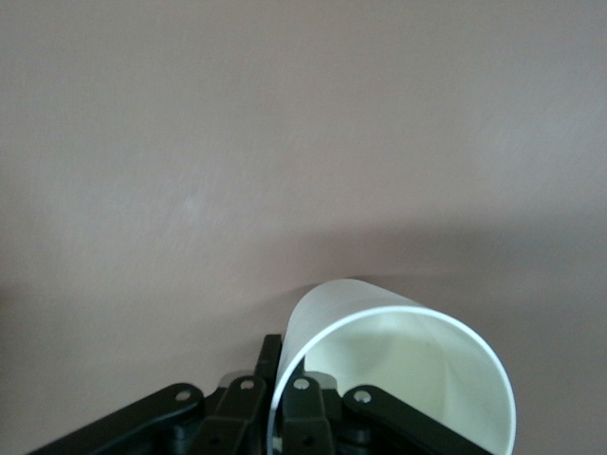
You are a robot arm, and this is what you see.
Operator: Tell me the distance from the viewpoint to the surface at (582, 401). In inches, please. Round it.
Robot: approx. 8 in
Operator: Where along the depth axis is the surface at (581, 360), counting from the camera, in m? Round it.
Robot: approx. 0.20 m
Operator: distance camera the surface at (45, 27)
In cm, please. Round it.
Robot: approx. 20 cm
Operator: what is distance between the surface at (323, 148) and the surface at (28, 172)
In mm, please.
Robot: approx. 166 mm
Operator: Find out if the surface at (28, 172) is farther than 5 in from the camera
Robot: yes
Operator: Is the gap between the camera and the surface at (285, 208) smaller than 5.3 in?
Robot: no
